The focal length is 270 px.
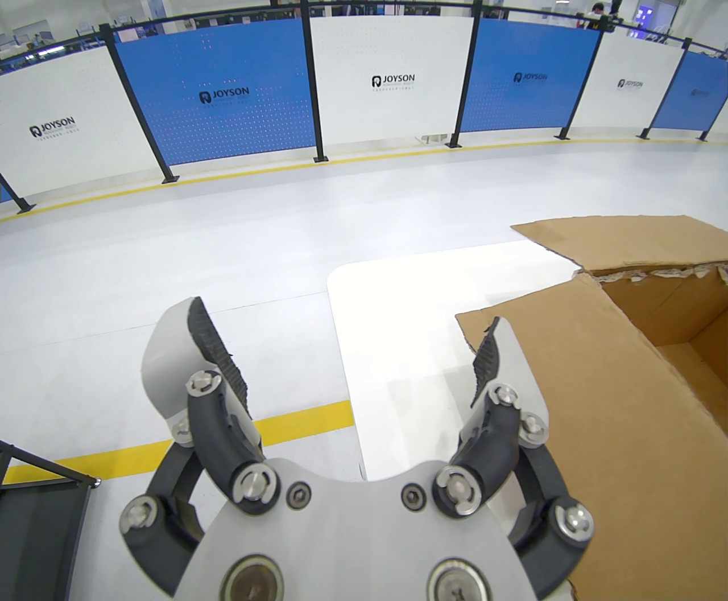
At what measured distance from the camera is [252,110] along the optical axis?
224.9 centimetres

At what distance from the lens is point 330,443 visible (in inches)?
36.33

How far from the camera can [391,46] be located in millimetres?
2159

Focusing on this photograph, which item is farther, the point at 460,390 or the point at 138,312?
the point at 138,312

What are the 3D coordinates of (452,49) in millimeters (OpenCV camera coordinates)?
(873, -2248, 2245)

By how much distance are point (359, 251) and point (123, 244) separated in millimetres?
1603

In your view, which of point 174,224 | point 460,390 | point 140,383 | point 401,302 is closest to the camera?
point 460,390

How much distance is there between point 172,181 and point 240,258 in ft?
5.028

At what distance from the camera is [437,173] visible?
238.5cm

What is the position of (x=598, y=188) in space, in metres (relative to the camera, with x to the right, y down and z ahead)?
(2.136, -1.027, 2.230)

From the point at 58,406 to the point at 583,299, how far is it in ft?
5.376

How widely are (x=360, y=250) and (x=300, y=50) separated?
179.4 cm

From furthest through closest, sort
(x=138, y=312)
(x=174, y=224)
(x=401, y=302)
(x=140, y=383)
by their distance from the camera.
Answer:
(x=174, y=224)
(x=138, y=312)
(x=140, y=383)
(x=401, y=302)

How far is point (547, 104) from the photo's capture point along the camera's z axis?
2.749 m

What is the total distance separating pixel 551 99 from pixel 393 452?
3.986 metres

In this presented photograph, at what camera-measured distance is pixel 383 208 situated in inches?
78.53

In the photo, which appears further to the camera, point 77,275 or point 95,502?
point 77,275

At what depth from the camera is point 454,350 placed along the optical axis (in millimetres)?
369

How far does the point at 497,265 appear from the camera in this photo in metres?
0.492

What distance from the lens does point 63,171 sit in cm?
217.2

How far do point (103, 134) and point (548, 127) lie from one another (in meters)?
4.414

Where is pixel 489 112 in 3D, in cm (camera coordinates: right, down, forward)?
(139.6, -197.8, 267.6)

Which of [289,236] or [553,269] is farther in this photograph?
[289,236]
